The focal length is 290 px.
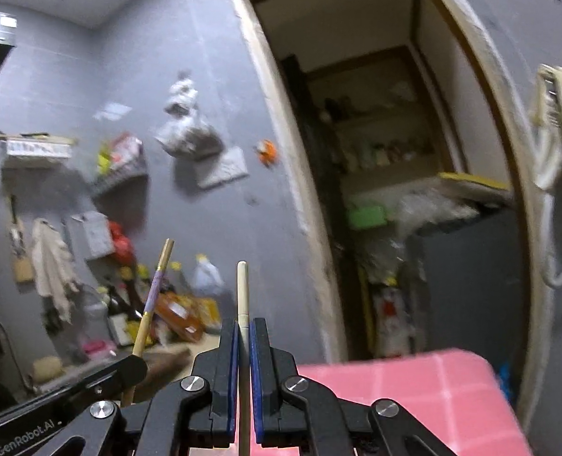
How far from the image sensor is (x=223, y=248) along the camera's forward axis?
3.001ft

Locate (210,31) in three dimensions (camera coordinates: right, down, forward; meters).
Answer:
(-0.225, -0.723, 0.865)

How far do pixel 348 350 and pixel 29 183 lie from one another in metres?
1.23

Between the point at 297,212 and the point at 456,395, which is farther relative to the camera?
the point at 297,212

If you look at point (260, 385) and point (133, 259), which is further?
point (133, 259)

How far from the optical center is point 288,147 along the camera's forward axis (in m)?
0.83

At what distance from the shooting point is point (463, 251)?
3.297 ft

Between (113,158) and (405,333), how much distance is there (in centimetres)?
180.3

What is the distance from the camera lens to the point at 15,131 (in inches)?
26.07

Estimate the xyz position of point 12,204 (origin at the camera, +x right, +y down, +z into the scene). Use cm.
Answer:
(-84.9, -10.1, 63.7)

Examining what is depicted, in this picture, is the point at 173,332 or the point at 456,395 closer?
the point at 456,395

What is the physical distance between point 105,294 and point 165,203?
1.338 feet

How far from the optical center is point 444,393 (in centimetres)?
31.8

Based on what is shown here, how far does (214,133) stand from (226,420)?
0.88 m

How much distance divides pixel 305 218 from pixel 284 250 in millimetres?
114

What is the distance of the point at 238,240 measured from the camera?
2.941 ft

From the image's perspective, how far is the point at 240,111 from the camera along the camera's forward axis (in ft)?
2.82

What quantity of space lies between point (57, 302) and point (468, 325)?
154.5 cm

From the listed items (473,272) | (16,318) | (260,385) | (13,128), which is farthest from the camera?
(473,272)

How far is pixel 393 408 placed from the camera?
6.3cm

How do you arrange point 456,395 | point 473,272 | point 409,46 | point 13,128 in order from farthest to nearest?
1. point 409,46
2. point 473,272
3. point 13,128
4. point 456,395

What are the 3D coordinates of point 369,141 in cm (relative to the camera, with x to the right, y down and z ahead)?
(64.5, -62.2, 197.7)

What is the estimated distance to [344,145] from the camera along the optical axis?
2031 millimetres
